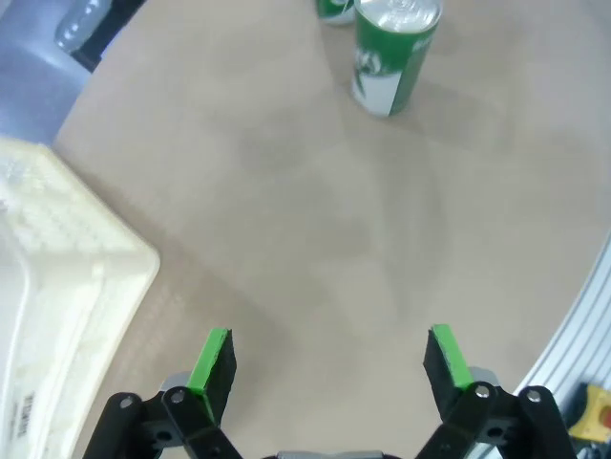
Question: Along the viewing direction, how far away is the spot at pixel (96, 379)? Answer in m.
Answer: 0.323m

Question: Judging from the image, how far is the spot at pixel (58, 61) from the spot at pixel (265, 157)? Answer in m.
Answer: 1.892m

Question: How much distance separates the camera from the spot at pixel (63, 104)? Answer in m.
Answer: 1.361m

Question: Give me the depth of the spot at pixel (58, 61). Answer in m.
Answer: 1.370m

Question: Does the spot at pixel (483, 110) lie farther from the camera than the spot at pixel (153, 338)? (yes/no)
Answer: No

Question: For this image, determine the depth of the spot at pixel (497, 342). Answer in m.
Answer: 0.277m

